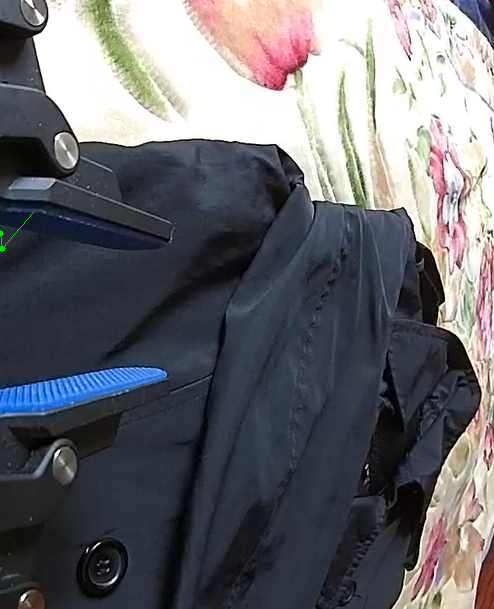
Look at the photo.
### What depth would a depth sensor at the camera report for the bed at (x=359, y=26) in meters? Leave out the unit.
0.348

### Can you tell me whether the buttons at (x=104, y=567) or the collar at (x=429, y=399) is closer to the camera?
buttons

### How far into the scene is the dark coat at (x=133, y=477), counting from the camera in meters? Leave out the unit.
0.176

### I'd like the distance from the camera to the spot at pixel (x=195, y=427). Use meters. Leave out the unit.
0.201

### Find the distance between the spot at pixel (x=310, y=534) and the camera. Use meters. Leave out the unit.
0.247

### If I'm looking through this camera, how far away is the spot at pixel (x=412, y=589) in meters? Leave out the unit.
0.523

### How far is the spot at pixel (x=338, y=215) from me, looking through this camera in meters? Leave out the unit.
0.280

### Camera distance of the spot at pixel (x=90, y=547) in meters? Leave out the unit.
0.153

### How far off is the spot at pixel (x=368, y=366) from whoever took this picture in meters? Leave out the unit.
0.296

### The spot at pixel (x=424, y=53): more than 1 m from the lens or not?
no

